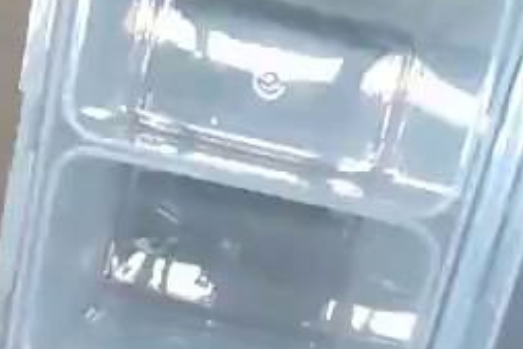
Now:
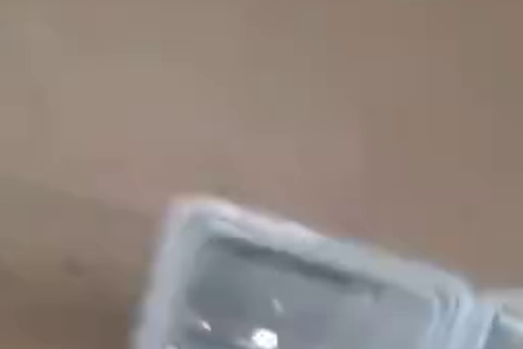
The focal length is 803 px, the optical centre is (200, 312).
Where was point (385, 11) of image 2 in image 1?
out of view
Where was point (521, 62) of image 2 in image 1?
out of view
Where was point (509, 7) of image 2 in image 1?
out of view
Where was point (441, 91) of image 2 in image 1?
out of view
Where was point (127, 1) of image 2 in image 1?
out of view
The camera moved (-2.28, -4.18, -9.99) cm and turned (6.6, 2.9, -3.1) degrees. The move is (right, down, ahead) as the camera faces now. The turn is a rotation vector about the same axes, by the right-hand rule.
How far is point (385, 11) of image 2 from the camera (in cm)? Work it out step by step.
Same point in image 1: out of view, so can't triangulate
Depth: about 35.7 cm
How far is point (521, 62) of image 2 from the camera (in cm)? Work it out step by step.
Same point in image 1: out of view, so can't triangulate
Depth: about 35.8 cm
